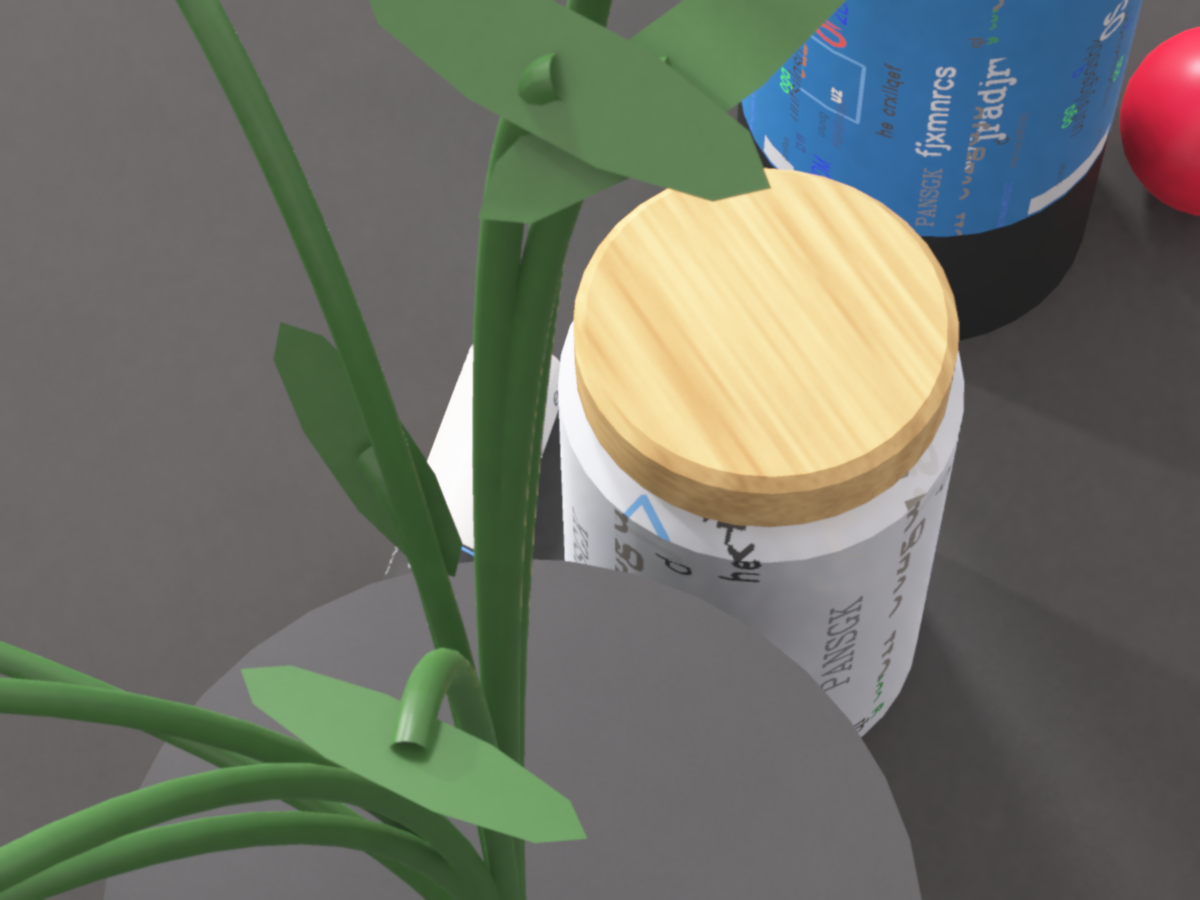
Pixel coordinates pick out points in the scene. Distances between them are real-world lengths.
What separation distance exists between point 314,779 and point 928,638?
26.0cm

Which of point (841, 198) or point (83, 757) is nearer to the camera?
point (841, 198)

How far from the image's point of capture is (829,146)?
54.1 cm

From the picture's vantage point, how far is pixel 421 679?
282 millimetres

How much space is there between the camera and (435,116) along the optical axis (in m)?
0.619

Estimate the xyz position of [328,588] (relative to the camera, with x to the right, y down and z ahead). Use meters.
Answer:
(-0.054, 0.027, 0.561)

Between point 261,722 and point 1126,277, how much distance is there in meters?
0.247

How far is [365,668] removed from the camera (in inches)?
17.04

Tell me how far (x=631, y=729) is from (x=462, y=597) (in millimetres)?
34

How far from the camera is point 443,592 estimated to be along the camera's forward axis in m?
0.336

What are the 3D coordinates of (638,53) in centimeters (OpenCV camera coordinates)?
(0.3, -3.3, 23.4)

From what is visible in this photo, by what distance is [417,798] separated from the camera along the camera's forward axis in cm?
27.2

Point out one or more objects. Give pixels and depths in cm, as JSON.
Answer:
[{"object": "jar", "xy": [769, 420], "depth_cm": 44.9}]

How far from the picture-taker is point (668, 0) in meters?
0.635

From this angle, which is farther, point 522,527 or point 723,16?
point 522,527

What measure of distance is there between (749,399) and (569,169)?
0.215 m

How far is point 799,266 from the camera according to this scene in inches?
18.27

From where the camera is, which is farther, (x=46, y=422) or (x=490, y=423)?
(x=46, y=422)
